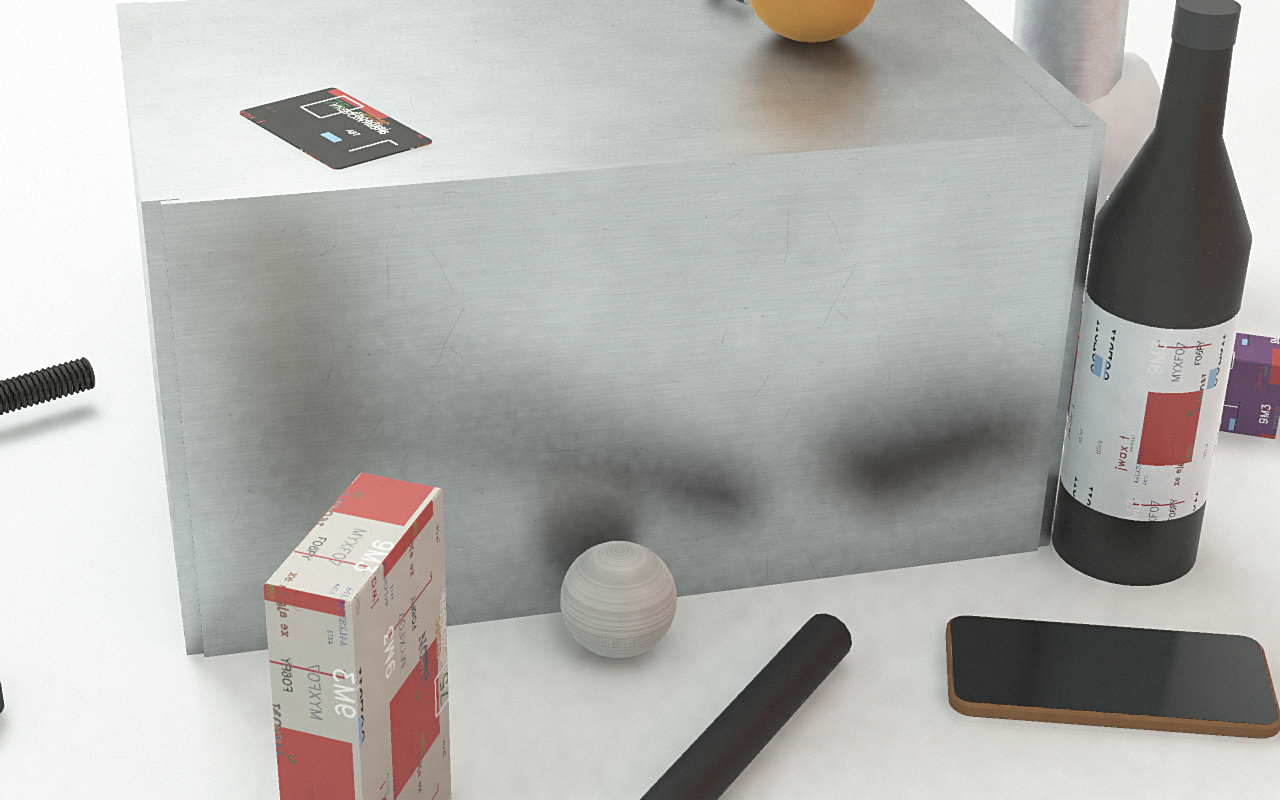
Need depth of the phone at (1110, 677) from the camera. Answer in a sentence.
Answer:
That's 1.037 meters.
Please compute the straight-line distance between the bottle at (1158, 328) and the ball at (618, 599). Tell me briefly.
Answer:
About 0.293 meters.
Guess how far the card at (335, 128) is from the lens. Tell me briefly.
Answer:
Roughly 1.007 meters.
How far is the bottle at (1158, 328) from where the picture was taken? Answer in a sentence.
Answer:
It's about 1.047 meters away.
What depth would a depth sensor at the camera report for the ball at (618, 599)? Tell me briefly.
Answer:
1.021 meters, roughly.
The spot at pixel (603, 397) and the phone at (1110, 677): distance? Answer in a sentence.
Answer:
That's roughly 0.278 meters.
